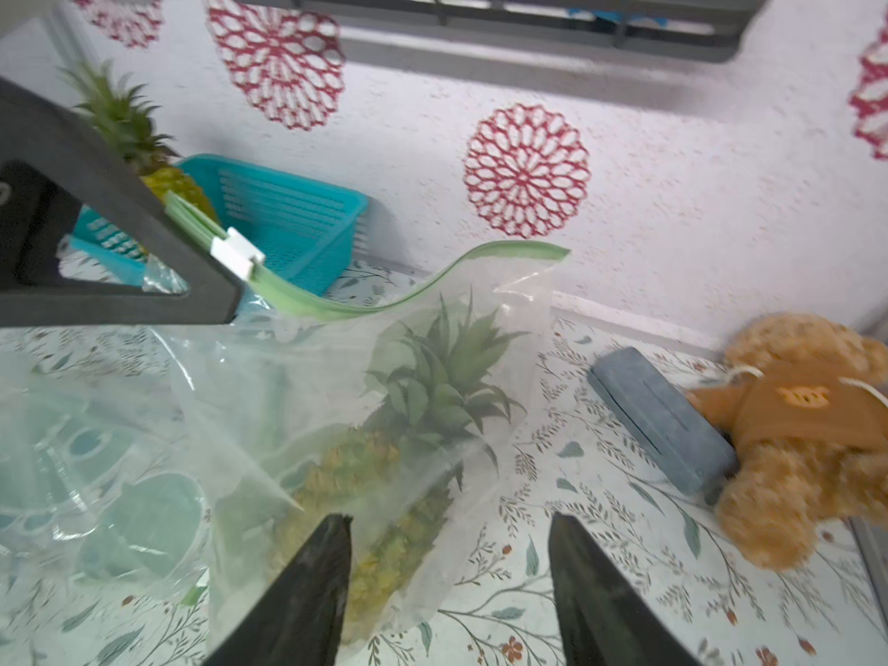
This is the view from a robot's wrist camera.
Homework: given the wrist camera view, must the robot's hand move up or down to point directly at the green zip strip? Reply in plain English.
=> To point right at the green zip strip, the image-frame shift for the gripper is up.
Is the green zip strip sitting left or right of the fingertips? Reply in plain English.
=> To reach the green zip strip, the hand has to go left.
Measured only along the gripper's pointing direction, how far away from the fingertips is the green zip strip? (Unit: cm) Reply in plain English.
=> Looking down the gripper's axis, the fingertips are behind the green zip strip by 7.3 centimetres.
